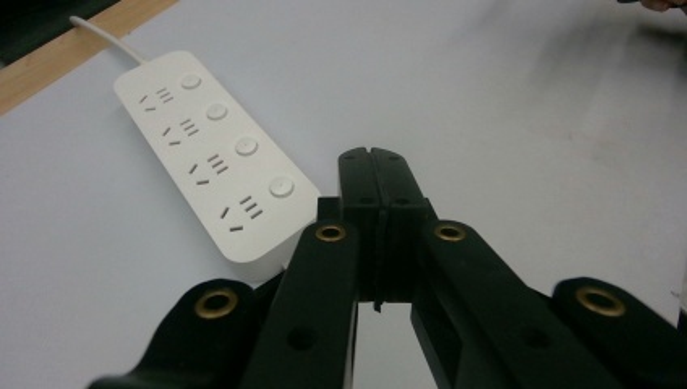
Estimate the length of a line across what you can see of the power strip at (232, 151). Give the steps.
Real span ≈ 6.7 cm
Edges: (178, 188), (263, 131)
Span in pixels = √((263 - 178)² + (188 - 131)²) = 102 px
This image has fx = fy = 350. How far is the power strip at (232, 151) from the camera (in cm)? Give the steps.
Depth = focal length · real span / span in pixels = 350 · 6.7 / 102 = 23.0 cm
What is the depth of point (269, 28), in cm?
36.2
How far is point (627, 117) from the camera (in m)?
0.284
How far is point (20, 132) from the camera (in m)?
0.294
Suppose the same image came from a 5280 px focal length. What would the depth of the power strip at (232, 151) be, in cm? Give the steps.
Depth = focal length · real span / span in pixels = 5280 · 6.7 / 102 = 346.8 cm
